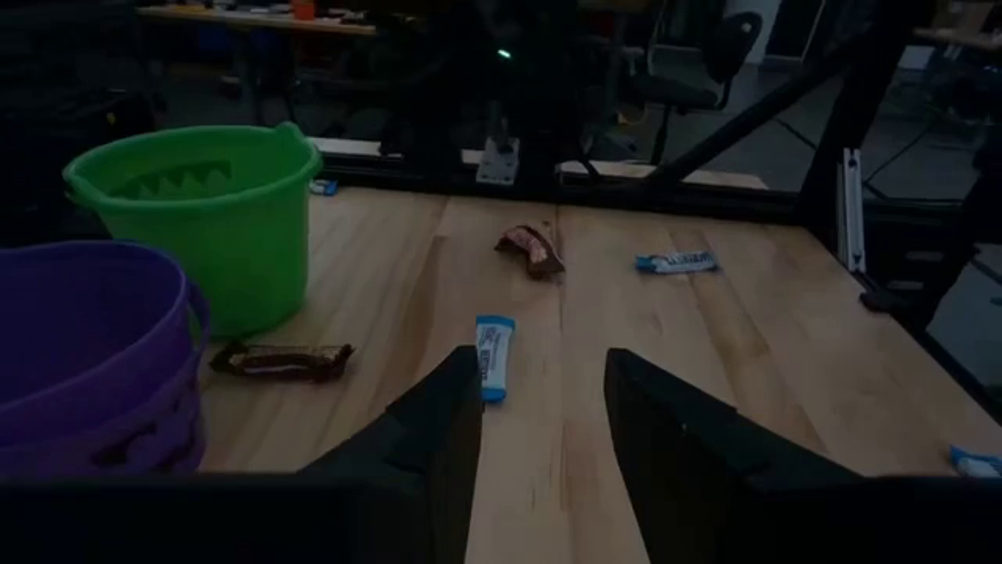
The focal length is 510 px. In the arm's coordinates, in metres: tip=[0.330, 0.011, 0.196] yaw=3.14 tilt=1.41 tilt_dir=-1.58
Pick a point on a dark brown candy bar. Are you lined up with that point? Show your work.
Dark brown candy bar: pixel (252, 361)
Spot straight below the gripper: below the picture
Error right in the picture ~ -0.184 m
Error up in the picture ~ 0.212 m
Picture right, in the arm's axes = (cos(yaw), sin(yaw)) = (cos(3.14), sin(3.14)) = (-1.000, 0.002)
Picture up, in the arm's axes = (-sin(yaw), cos(yaw)) = (-0.002, -1.000)
Move = error right * picture right + error up * picture up = -0.184 * (-1.000, 0.002) + 0.212 * (-0.002, -1.000) = (0.184, -0.212) m
Goal = tip + move = (0.330, 0.011) + (0.184, -0.212) = (0.514, -0.201) m
Distance to move = sqrt(0.184**2 + (-0.212)**2) = 0.281 m
Lined up (within 0.02 m)? 0.281 >= 0.02, so no
